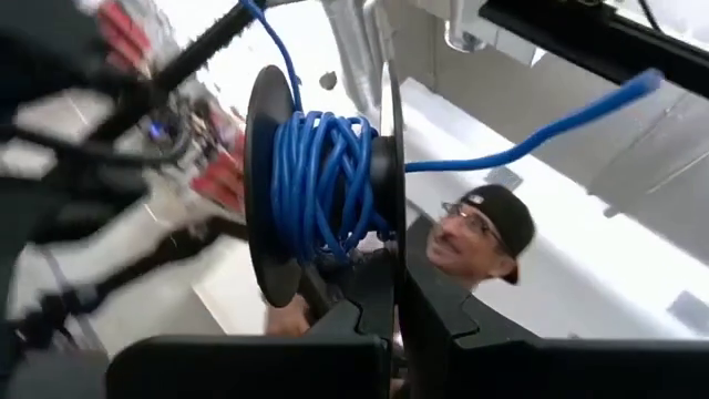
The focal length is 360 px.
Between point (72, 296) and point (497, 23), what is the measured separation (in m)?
0.94

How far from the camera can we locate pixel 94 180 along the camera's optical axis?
184 millimetres

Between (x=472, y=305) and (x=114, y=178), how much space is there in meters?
0.20

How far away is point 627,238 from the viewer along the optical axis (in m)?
2.98

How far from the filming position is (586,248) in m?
3.04

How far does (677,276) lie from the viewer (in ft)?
9.30

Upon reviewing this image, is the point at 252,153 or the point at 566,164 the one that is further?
the point at 566,164

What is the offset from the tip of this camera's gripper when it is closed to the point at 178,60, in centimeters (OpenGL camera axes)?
(-29.4, 24.6, -46.0)

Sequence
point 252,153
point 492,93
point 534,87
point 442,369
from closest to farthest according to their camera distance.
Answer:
point 442,369, point 252,153, point 534,87, point 492,93

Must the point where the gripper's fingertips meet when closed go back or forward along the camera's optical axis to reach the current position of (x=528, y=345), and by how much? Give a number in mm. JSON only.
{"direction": "back", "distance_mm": 73}

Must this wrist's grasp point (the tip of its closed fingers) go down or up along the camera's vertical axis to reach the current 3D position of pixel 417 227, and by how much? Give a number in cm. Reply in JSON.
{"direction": "down", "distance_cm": 22.7}

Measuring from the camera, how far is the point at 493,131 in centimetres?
350.4

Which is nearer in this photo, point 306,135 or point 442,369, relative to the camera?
point 442,369

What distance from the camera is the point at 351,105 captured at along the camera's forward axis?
409.8cm

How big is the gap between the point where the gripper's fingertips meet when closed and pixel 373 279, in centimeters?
2.9

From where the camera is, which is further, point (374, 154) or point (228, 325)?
point (228, 325)

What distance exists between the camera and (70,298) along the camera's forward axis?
0.73 m

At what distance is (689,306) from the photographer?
2770 mm

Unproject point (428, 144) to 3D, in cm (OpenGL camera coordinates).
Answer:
(72.2, 58.5, -362.8)

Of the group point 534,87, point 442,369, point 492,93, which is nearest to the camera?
point 442,369

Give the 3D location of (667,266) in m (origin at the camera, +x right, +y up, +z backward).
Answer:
(2.515, -0.518, -2.868)

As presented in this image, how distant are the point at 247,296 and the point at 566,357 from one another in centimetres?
366.2

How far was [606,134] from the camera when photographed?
105.02 inches

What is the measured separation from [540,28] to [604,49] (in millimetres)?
84

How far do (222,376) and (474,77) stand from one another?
3.57 meters

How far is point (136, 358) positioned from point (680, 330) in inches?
150.93

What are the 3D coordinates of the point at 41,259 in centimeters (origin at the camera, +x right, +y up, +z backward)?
(-198.1, -36.1, -222.9)
